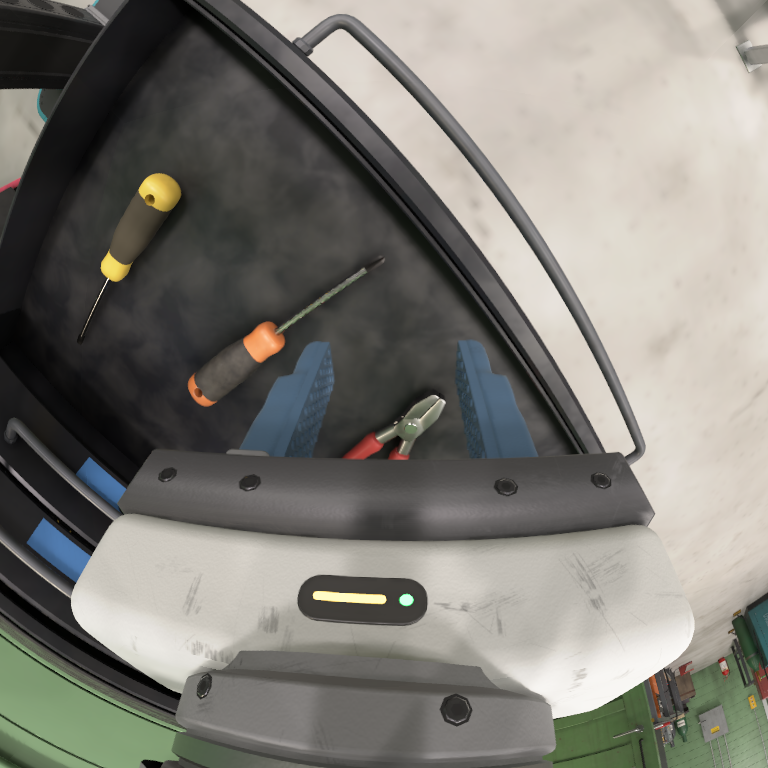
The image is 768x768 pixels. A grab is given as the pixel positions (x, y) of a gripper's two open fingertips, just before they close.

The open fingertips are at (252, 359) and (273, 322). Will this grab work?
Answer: No

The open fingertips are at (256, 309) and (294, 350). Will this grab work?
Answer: Yes

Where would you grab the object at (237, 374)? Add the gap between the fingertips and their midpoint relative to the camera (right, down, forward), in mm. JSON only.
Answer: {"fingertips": [[262, 304], [299, 348]], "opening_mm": 47, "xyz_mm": [-82, -46, 297]}

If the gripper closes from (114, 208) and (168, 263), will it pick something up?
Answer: Yes

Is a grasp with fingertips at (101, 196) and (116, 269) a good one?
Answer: No

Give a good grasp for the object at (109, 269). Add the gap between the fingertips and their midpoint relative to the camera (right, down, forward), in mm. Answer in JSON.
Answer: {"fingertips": [[124, 204], [164, 252]], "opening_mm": 58, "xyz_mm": [-194, -126, 252]}

